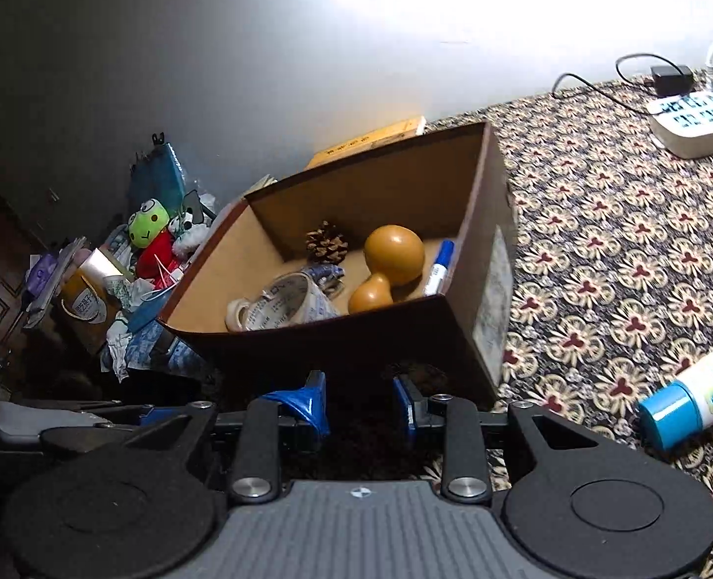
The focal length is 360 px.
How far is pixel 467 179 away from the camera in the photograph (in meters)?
0.324

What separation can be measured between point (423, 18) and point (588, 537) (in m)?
0.649

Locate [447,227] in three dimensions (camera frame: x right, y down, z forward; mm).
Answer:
(95, -65, 373)

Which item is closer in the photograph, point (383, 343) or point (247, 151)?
point (383, 343)

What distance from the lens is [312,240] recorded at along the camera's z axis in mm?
429

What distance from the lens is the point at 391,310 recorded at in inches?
6.94

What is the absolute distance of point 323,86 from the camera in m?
0.624

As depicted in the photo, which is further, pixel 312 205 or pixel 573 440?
pixel 312 205

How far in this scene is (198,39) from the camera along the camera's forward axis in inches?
23.29

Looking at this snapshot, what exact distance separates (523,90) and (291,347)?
0.562 m

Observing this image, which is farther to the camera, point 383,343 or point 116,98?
point 116,98

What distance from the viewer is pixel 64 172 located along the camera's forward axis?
1081 mm

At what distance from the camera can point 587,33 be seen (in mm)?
384

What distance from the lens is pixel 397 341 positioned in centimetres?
19.5

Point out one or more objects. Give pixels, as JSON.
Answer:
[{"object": "blue cap", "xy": [671, 416]}]

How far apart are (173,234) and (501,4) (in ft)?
2.626

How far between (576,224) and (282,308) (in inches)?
11.99

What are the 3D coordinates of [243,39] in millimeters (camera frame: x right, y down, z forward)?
(-226, -492, 578)
